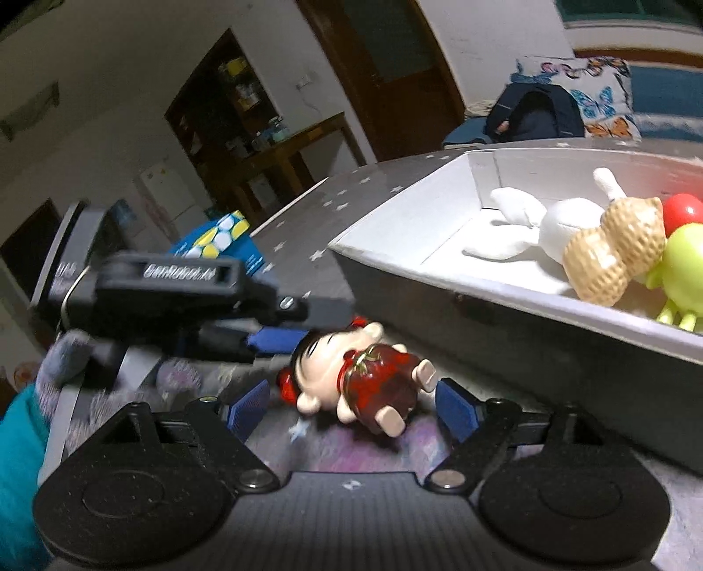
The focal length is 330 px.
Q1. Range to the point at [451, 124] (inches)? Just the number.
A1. 74.0

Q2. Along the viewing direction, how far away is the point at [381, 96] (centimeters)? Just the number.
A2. 206.1

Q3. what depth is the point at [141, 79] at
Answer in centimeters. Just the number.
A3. 282.4

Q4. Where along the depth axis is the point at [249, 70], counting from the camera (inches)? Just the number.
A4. 96.0

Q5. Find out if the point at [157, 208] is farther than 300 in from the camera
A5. No

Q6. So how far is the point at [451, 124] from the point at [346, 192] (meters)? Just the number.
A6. 1.748

